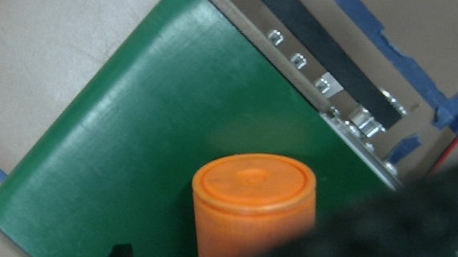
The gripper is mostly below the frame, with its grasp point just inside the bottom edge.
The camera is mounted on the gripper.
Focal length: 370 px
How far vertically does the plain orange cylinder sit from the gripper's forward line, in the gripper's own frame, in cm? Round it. up 3 centimetres
